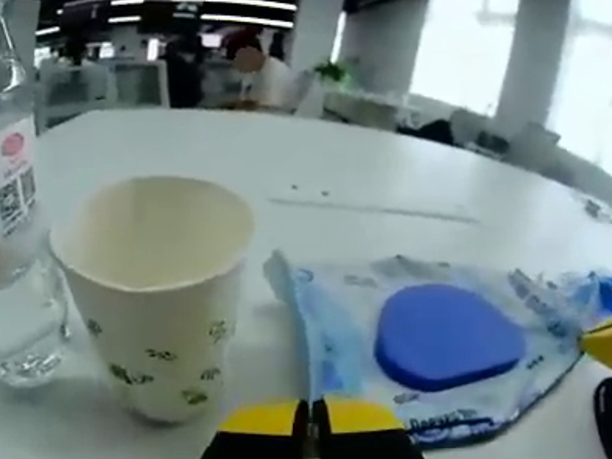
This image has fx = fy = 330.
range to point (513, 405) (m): 0.130
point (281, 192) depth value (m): 0.350
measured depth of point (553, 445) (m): 0.111
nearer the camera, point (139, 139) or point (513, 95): point (139, 139)
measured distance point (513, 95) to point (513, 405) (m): 3.240
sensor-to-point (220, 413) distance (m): 0.120
